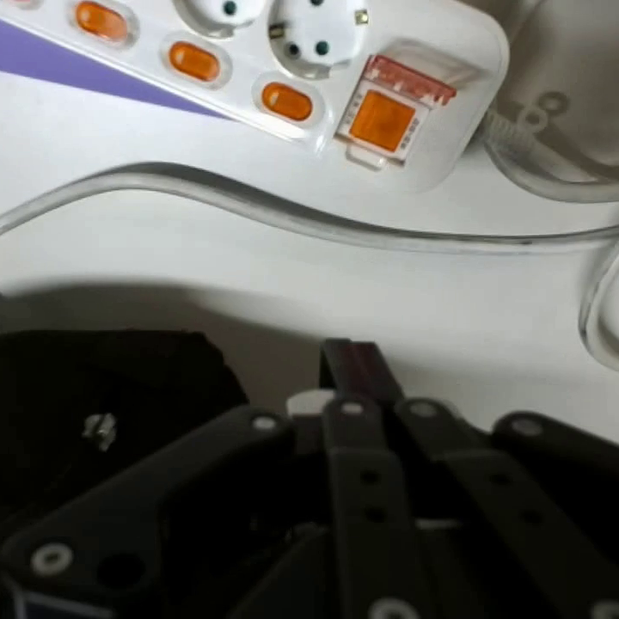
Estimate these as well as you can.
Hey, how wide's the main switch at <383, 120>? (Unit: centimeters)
2.2 cm

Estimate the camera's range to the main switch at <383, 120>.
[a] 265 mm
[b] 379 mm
a

